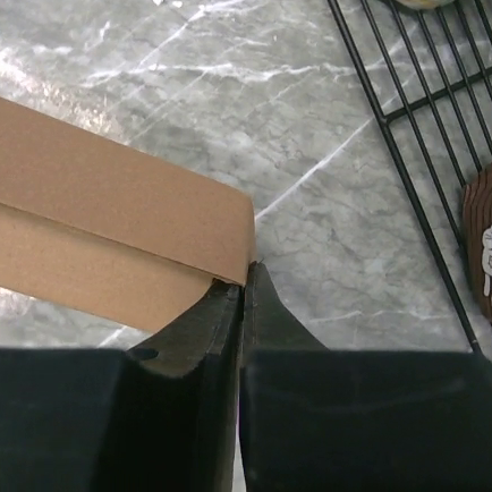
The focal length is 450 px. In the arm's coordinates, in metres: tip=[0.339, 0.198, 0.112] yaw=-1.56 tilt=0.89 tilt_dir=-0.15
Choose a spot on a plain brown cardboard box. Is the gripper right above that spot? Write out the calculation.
Plain brown cardboard box: pixel (11, 197)
Spot straight below the gripper: (217, 250)
Gap right in the picture ~ -0.070 m
Gap up in the picture ~ 0.024 m
Picture right, in the arm's axes = (cos(yaw), sin(yaw)) = (cos(-1.56), sin(-1.56)) = (0.011, -1.000)
Picture up, in the arm's axes = (-sin(yaw), cos(yaw)) = (1.000, 0.011)
Move = gap right * picture right + gap up * picture up = -0.070 * (0.011, -1.000) + 0.024 * (1.000, 0.011) = (0.023, 0.070) m
Goal = tip + move = (0.339, 0.198) + (0.023, 0.070) = (0.362, 0.268) m
Length of the move = sqrt(0.023**2 + 0.070**2) = 0.074 m
Lined up (within 0.02 m)? 0.074 >= 0.02, so no
